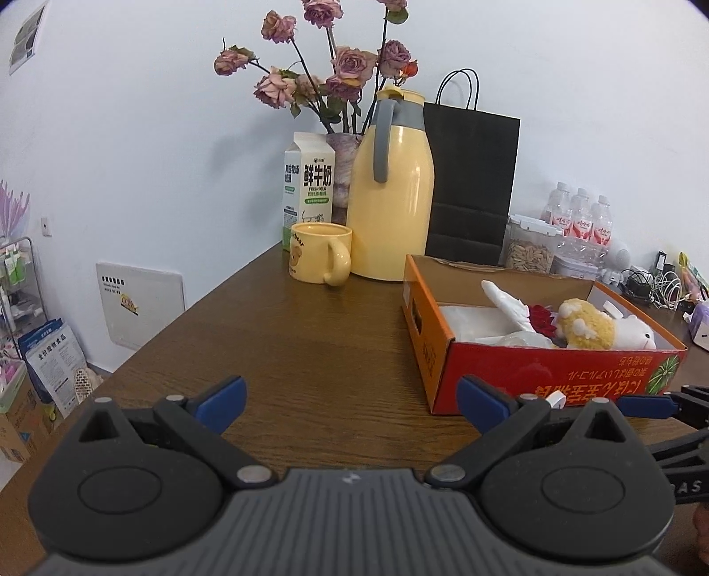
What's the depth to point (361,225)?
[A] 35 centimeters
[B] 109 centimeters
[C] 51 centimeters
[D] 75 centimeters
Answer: [C]
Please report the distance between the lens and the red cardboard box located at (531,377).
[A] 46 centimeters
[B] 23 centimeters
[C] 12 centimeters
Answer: [B]
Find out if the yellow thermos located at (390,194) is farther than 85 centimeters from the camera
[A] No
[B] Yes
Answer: [A]
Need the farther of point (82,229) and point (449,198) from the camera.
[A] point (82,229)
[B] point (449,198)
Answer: [A]
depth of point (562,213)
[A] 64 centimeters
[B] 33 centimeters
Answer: [A]
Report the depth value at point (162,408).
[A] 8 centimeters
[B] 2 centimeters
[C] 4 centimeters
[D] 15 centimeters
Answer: [A]
